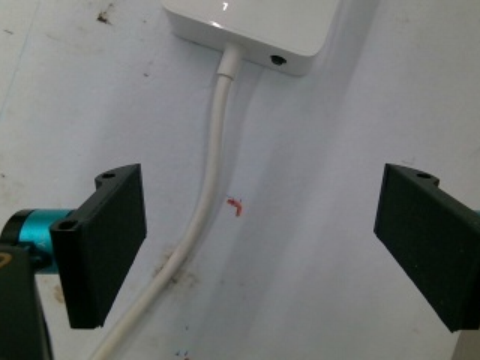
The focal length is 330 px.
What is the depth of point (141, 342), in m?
0.188
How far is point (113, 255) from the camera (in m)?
0.084
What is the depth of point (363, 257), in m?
0.185
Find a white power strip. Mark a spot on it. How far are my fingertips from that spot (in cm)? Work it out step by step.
Where the fingertips would meet: at (260, 201), depth ~ 11.4 cm
White power strip: at (279, 27), depth ~ 16.0 cm
Forward = object depth - fingertip depth = 16.0 - 11.4 = 4.6 cm
Right of the fingertips ~ 1.4 cm
Down from the fingertips ~ -8.3 cm
Total distance = sqrt(forward**2 + right**2 + down**2) = sqrt(4.6**2 + 1.4**2 + (-8.3)**2) = 9.6 cm
